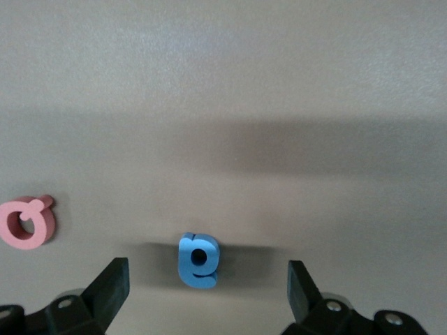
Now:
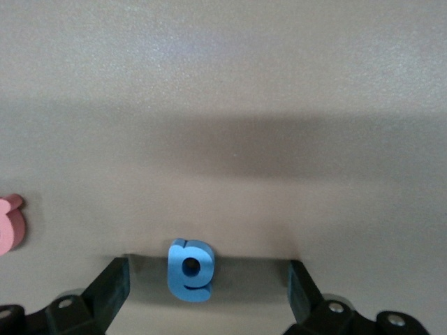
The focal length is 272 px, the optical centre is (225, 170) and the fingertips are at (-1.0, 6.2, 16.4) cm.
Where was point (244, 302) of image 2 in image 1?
[247, 288]
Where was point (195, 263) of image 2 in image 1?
[203, 254]
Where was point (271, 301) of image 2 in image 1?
[273, 286]
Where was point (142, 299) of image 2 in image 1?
[158, 284]
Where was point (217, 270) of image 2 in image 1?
[222, 260]
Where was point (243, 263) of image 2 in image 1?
[246, 252]
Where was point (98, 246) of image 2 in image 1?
[117, 240]
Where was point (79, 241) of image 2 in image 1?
[101, 235]
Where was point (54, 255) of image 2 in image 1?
[80, 248]
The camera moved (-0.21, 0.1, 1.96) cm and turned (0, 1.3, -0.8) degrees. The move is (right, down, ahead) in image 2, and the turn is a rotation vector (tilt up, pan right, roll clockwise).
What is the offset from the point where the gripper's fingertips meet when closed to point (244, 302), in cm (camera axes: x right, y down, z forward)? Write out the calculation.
Same point in image 1: (247, 288)
Lens distortion: small
With the camera's turn undone = (247, 288) rotated by (0, -1.3, 0.8) degrees = (239, 288)
Disparity in y = 288 - 302 = -14 px
Pixels from centre = 288 - 170 = 118 px
Depth = (focal length × move down - pixels from centre × move ahead) / disparity = (272 × 0.1 - 118 × 1.96) / (-14) = (27.2 - 231.28) / (-14) = -204.08 / (-14) = 14.6 cm
Right of the camera = (x - centre x) × depth / focal length = (244 - 225) × 14.6 / 272 = 1.0 cm
Down from the camera = (y - centre y) × depth / focal length = (302 - 170) × 14.6 / 272 = 7.1 cm
From the fingertips = (right, down, depth) - fingertips = (1.0, 7.1, 14.6) - (-1.0, 6.2, 16.4) = (2.0, 0.9, -1.8) cm
Would the fingertips close on that exact spot? maybe
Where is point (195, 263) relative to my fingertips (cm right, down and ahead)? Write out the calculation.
Same point in image 1: (203, 254)
Lens distortion: small
With the camera's turn undone = (203, 254) rotated by (0, -1.3, 0.8) degrees = (196, 254)
Disparity in y = 254 - 263 = -9 px, too small to triangulate
Depth by eye ≈ 14.5 cm
Right of the camera = (x - centre x) × depth / focal length = (195 - 225) × 14.5 / 272 = -1.6 cm
Down from the camera = (y - centre y) × depth / focal length = (263 - 170) × 14.5 / 272 = 5.0 cm
From the fingertips = (right, down, depth) - fingertips = (-1.6, 5.0, 14.5) - (-1.0, 6.2, 16.4) = (-0.6, -1.2, -1.9) cm
Would the fingertips close on that exact spot? maybe
